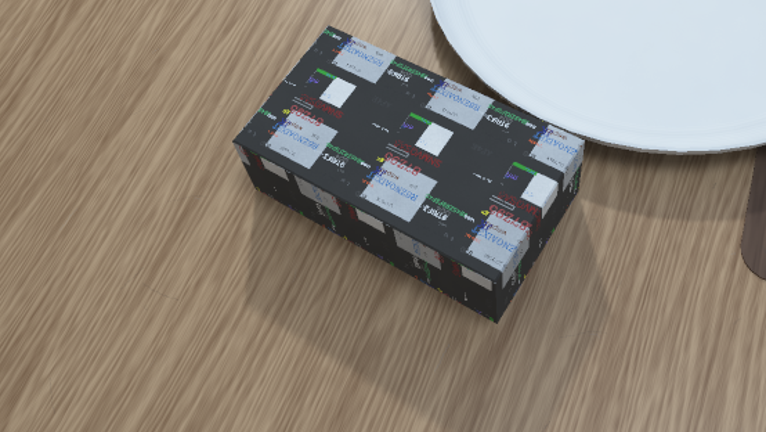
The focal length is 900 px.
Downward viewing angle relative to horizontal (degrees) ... 61
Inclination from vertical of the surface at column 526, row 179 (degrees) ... 90
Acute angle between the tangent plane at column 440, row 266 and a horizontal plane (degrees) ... 90
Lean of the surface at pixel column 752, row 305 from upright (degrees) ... 90
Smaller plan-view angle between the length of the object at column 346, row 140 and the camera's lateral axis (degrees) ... 34
